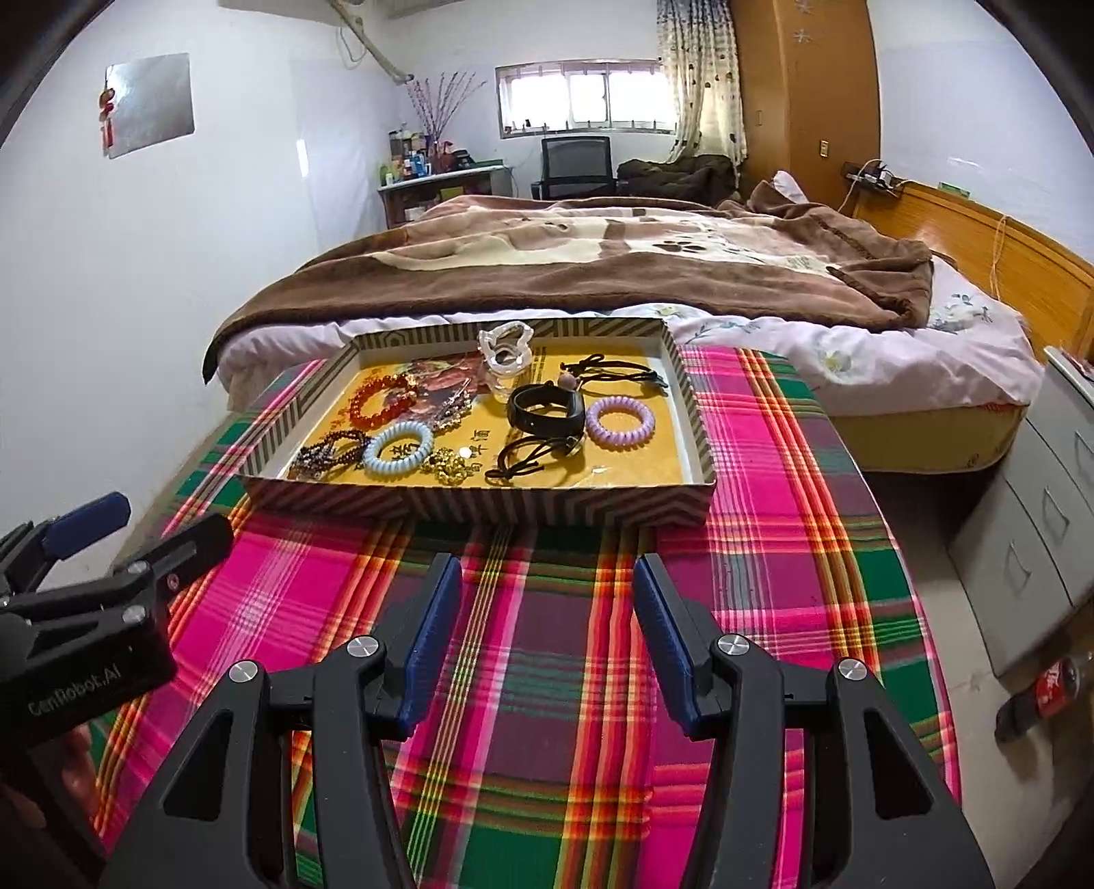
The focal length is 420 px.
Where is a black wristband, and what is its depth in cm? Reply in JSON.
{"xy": [541, 393], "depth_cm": 31.1}
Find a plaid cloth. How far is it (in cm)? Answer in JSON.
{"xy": [548, 766], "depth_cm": 14.1}
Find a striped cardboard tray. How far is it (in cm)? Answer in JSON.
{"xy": [636, 505], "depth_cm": 22.2}
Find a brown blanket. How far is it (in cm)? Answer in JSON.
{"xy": [476, 254], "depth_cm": 88.6}
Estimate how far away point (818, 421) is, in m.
0.299
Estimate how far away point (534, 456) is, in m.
0.279
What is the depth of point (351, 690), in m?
0.062
